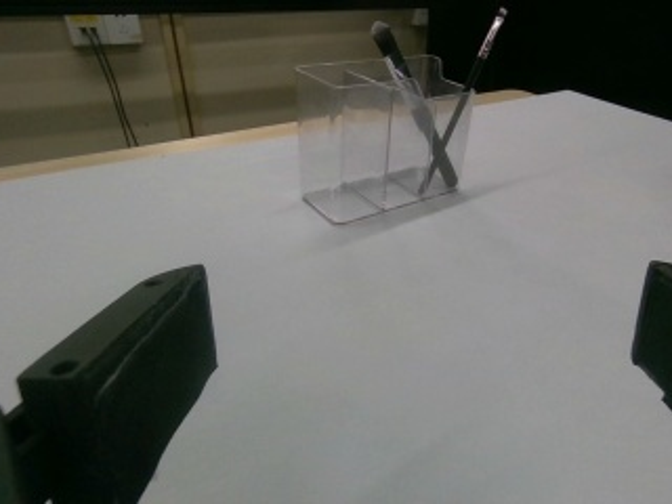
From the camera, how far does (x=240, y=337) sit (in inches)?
9.56

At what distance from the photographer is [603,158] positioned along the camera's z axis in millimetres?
456

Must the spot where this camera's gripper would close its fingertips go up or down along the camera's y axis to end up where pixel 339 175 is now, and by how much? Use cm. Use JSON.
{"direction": "up", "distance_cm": 6.0}

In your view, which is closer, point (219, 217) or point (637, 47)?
point (219, 217)

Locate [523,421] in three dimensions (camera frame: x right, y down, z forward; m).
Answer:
(0.085, 0.076, 0.197)

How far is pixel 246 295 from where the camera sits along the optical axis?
272 millimetres

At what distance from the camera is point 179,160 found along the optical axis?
431 millimetres

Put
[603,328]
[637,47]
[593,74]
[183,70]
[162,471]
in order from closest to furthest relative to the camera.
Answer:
[162,471] < [603,328] < [637,47] < [593,74] < [183,70]

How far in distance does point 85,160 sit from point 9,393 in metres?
0.329

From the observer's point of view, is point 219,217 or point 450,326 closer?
point 450,326

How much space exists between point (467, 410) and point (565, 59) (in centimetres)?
134.5

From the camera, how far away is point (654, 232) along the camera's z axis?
0.331m

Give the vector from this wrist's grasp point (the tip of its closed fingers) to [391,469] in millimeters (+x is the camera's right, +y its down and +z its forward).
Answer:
(2, 79, 68)

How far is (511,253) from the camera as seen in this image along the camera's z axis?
12.11 inches

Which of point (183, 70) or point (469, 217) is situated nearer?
point (469, 217)

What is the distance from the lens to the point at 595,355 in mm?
227

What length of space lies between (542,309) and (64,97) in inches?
56.12

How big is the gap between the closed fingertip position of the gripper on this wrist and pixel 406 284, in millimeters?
168

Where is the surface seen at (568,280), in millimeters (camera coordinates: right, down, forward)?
(150, 18, 282)

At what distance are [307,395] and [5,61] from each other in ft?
4.555

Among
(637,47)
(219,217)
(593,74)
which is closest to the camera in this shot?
(219,217)

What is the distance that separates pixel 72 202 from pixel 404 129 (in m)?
0.256

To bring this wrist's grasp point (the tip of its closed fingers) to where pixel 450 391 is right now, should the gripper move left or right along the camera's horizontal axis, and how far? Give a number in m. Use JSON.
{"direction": "right", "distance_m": 0.034}

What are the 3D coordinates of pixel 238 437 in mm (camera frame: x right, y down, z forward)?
(-40, 78, 194)

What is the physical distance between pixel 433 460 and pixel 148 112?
1483mm

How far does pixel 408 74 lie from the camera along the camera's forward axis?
356mm

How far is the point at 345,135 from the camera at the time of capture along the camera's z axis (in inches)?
11.85
